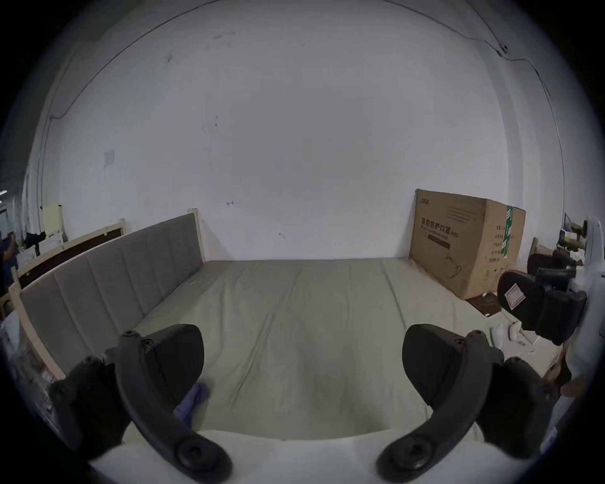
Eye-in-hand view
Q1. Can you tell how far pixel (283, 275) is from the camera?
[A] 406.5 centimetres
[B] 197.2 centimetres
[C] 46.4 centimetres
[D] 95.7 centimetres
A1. D

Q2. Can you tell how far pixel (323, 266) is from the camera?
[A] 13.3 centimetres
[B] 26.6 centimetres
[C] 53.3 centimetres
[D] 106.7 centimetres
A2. D

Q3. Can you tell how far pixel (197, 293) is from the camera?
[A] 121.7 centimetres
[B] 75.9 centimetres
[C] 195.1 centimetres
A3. B

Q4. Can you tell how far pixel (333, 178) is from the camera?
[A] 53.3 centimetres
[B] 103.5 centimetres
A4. B

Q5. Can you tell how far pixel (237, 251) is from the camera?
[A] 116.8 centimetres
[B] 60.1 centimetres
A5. A

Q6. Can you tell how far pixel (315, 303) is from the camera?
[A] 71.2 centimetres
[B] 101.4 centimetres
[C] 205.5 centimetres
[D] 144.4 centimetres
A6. A

